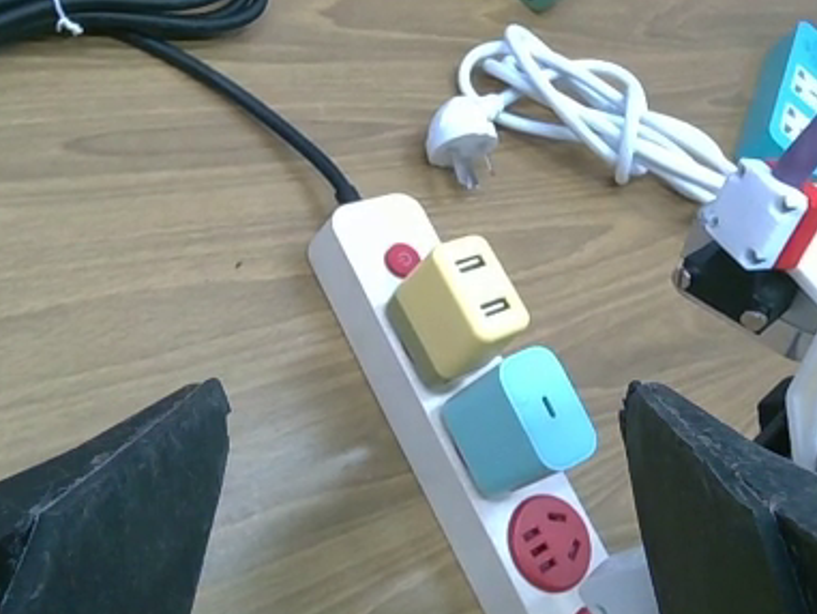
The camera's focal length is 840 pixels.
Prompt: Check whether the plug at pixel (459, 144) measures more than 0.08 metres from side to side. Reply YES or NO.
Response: NO.

